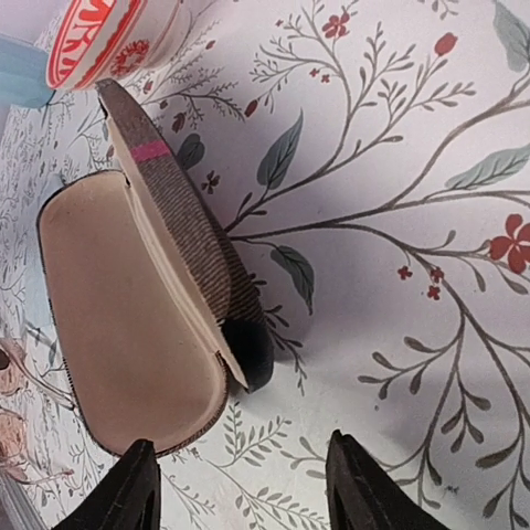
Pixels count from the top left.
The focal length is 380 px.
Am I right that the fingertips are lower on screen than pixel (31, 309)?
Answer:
Yes.
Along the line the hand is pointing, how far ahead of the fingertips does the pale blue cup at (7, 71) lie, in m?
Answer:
0.322 m.
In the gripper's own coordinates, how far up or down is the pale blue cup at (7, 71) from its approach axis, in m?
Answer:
Up by 0.140 m.
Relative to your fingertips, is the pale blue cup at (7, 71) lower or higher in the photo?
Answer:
Higher.
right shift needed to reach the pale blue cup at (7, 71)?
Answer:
No.
